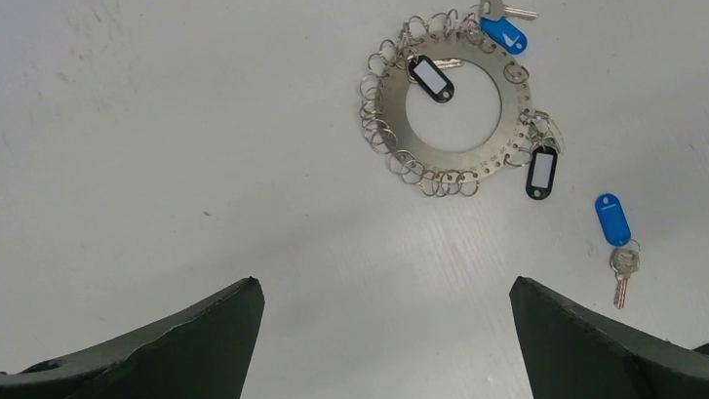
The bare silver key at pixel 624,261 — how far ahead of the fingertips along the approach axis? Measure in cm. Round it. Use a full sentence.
Counting only the direction the gripper points, the bare silver key at pixel 624,261 is ahead of the jaw tips by 14 cm.
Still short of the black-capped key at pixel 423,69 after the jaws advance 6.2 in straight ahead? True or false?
True
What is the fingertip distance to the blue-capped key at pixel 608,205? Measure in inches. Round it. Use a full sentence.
The distance separating the blue-capped key at pixel 608,205 from the fingertips is 12 in.
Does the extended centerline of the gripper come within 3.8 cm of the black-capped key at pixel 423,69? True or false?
False
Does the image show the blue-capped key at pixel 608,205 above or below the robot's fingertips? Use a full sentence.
The blue-capped key at pixel 608,205 appears above the robot's fingertips in the image.
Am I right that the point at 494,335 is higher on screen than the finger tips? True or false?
False.
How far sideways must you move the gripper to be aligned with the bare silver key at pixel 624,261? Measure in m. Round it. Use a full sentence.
Seen from the wrist camera, the bare silver key at pixel 624,261 is offset from the fingertips by 0.21 m right.
